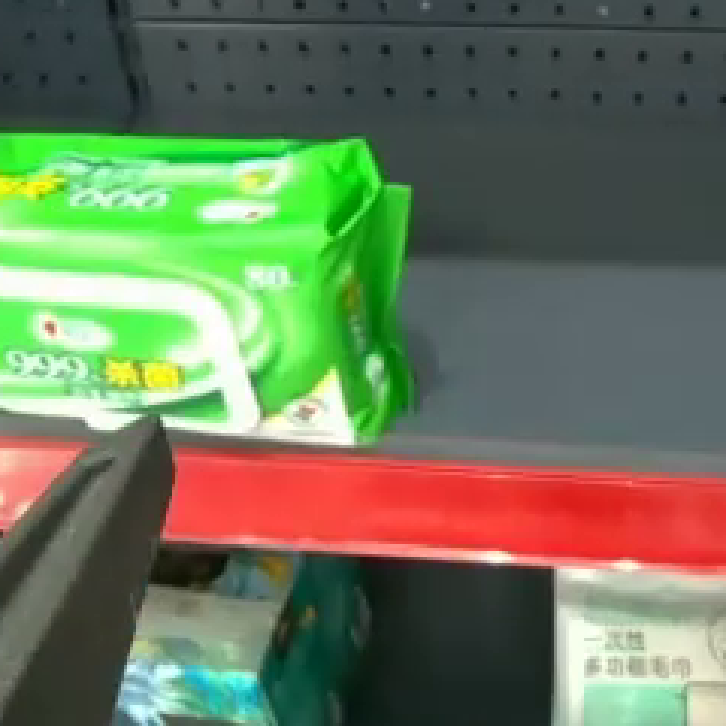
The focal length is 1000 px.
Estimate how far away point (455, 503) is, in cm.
38.5
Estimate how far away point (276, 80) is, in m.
0.579
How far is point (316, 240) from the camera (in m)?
0.311
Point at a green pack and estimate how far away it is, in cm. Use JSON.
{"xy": [110, 282], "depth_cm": 32.4}
